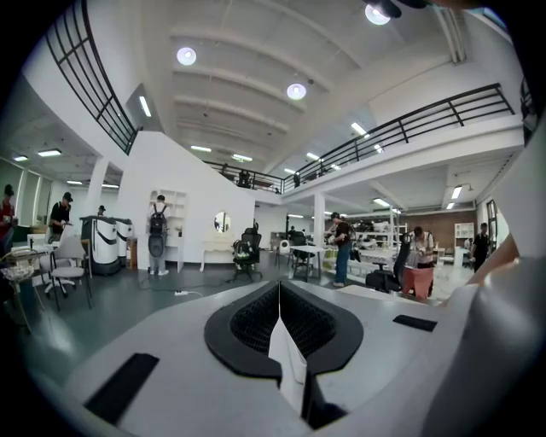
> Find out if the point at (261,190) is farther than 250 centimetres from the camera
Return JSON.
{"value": true}
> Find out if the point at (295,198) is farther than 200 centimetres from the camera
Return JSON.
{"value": true}
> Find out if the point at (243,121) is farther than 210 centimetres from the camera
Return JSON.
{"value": true}
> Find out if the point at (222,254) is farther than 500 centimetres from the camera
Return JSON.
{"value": false}
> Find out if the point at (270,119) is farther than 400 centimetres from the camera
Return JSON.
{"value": true}
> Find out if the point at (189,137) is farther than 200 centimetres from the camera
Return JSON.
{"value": true}
